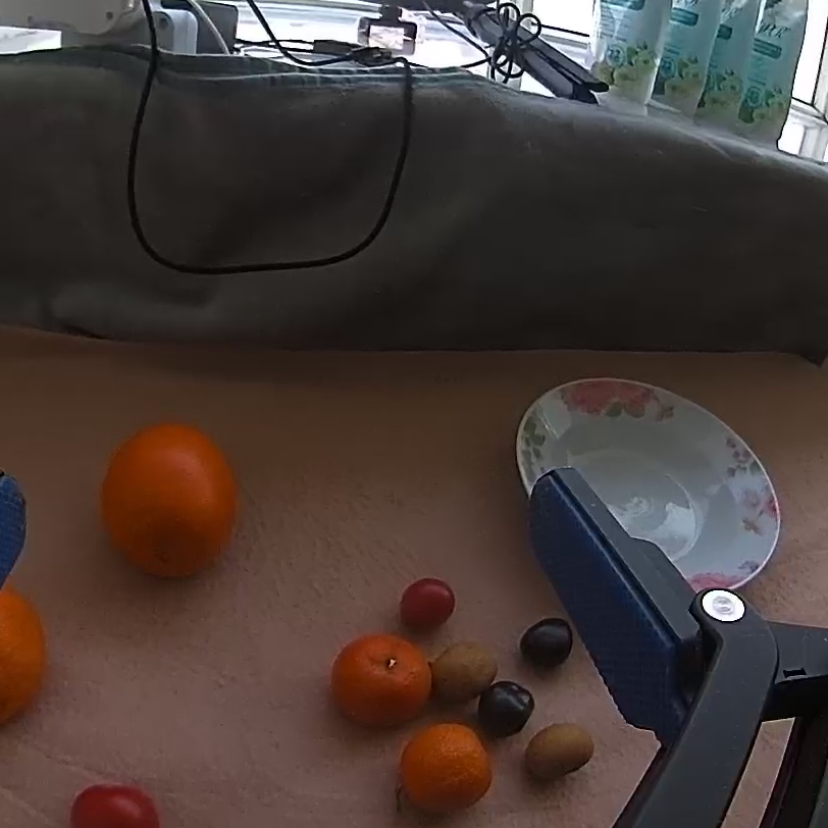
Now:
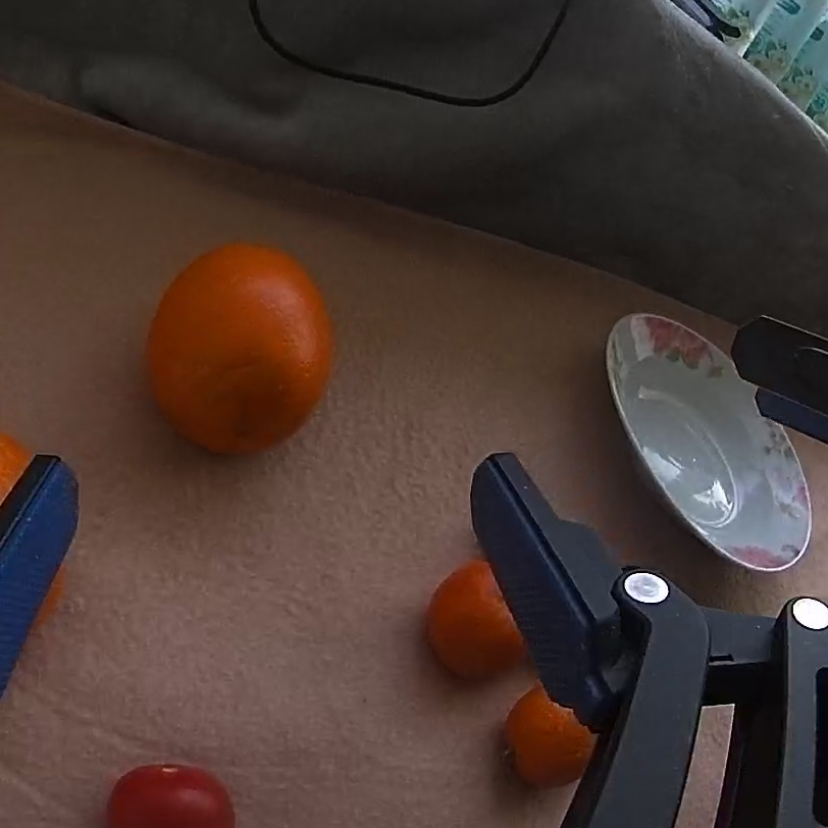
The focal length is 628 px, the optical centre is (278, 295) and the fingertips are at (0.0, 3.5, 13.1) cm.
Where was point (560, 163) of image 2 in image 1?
[445, 275]
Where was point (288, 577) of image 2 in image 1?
[219, 661]
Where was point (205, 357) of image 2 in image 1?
[127, 508]
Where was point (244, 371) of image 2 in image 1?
[153, 514]
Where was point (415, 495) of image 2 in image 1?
[331, 588]
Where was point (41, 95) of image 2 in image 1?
[19, 325]
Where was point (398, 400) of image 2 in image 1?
[319, 514]
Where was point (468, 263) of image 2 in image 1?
[391, 381]
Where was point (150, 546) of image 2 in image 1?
[116, 646]
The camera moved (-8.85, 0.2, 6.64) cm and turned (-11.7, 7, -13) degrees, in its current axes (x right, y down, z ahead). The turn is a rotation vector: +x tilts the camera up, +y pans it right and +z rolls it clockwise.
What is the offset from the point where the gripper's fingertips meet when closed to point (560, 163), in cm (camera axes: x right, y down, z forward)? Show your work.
In image 1: (445, 275)
Lens distortion: too large to triangulate
Depth ≈ 31.8 cm
Right of the camera ≈ 15.6 cm
Down from the camera ≈ -7.3 cm
From the fingertips = (right, down, depth) − fingertips = (15.6, -7.3, 31.8) − (0.0, 3.5, 13.1) = (15.6, -10.8, 18.7) cm
Between the fingers? no
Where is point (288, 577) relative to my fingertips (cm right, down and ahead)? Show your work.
In image 1: (219, 661)
Lens distortion: too large to triangulate
Depth ≈ 18.9 cm
Right of the camera ≈ 0.3 cm
Down from the camera ≈ 9.2 cm
From the fingertips = (right, down, depth) − fingertips = (0.3, 9.2, 18.9) − (0.0, 3.5, 13.1) = (0.3, 5.7, 5.8) cm
Between the fingers? no
